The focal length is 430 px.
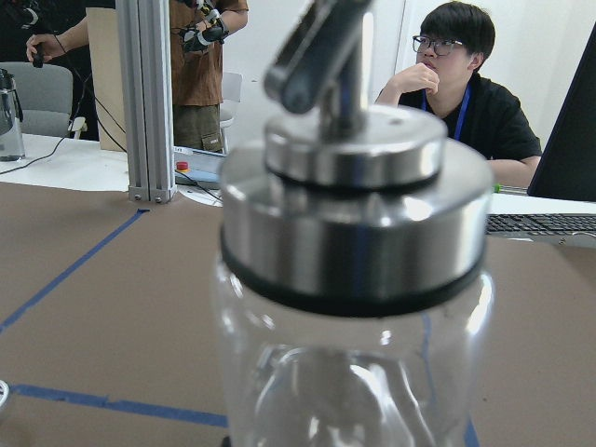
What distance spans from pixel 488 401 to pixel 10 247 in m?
0.538

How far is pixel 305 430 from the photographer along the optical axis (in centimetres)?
22.6

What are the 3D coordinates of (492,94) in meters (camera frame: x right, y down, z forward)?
(0.567, -0.375, 1.264)

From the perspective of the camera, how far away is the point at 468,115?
1.293 m

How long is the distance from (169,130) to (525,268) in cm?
52.9

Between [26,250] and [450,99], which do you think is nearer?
[26,250]

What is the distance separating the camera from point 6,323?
386mm

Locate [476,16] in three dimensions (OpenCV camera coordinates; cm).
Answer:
(46.8, -54.4, 113.6)

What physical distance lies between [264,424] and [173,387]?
122mm

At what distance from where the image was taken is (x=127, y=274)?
48.0 centimetres

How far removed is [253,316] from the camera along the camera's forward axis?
1.014ft

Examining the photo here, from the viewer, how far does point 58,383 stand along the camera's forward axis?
328mm

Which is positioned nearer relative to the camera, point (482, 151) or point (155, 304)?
point (155, 304)

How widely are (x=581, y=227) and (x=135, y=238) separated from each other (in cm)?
91.9

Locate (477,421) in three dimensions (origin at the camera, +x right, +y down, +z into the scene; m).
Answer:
(0.135, 0.151, 0.325)

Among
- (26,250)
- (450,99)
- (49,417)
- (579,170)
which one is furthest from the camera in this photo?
(450,99)

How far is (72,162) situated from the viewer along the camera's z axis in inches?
46.25

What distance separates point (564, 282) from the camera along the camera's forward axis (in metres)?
0.539

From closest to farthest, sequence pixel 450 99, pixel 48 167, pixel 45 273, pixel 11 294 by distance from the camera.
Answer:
pixel 11 294 < pixel 45 273 < pixel 48 167 < pixel 450 99

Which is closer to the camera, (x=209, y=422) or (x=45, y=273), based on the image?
(x=209, y=422)

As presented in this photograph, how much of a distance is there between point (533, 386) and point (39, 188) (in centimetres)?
72.9

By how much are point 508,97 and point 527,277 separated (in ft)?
2.954

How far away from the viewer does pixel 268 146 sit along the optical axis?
0.356 metres
